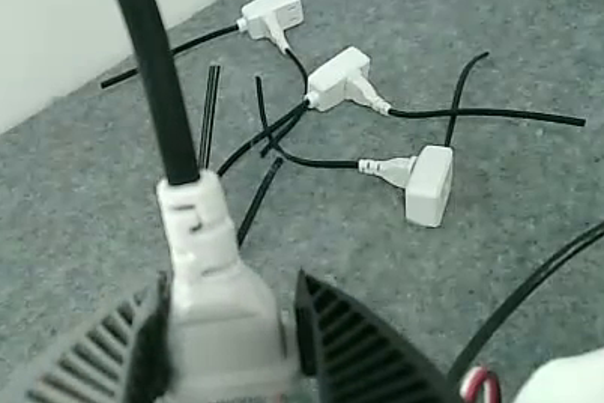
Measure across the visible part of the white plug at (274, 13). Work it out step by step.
Real size ≈ 4.3 cm
Endpoints: (251, 1), (294, 25)
Size in pixels = √((294 - 251)² + (25 - 1)²) = 49 px
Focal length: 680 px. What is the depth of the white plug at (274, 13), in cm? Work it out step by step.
Depth = focal length × real size / size in pixels = 680 × 4.3 / 49 = 59.7 cm
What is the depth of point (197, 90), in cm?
56.0
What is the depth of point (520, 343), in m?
0.367
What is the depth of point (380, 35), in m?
0.576
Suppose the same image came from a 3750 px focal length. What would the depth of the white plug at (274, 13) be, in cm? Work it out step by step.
Depth = focal length × real size / size in pixels = 3750 × 4.3 / 49 = 329.1 cm
